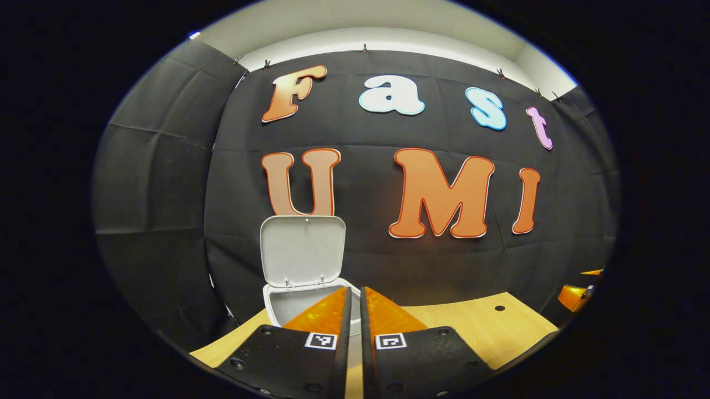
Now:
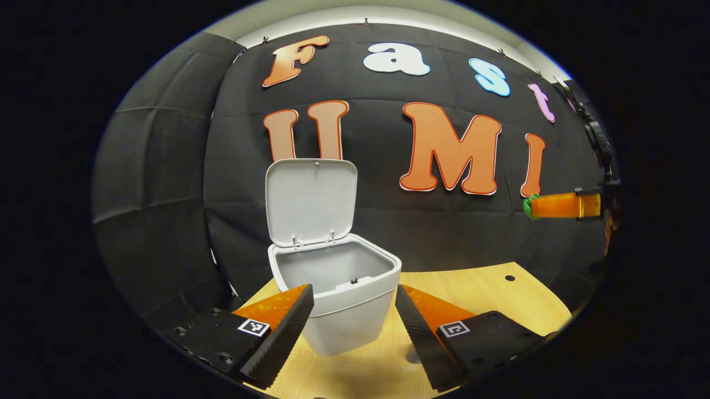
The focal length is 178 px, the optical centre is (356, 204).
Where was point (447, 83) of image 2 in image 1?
[441, 122]
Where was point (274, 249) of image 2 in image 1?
[269, 289]
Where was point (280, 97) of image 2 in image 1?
[278, 135]
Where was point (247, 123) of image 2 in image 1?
[246, 160]
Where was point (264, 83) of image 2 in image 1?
[263, 118]
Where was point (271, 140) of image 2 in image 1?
[269, 182]
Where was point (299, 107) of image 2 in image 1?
[295, 151]
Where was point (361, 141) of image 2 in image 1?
[353, 189]
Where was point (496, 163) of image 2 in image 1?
[487, 205]
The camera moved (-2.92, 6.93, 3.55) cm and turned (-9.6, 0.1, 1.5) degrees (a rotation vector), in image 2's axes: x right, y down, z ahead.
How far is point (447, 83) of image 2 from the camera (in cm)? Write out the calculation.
Match in image 1: (441, 122)
Lens distortion: too large to triangulate
Depth ≈ 42.1 cm
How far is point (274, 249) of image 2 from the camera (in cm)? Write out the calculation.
Match in image 1: (269, 289)
Lens distortion: too large to triangulate
Depth ≈ 33.8 cm
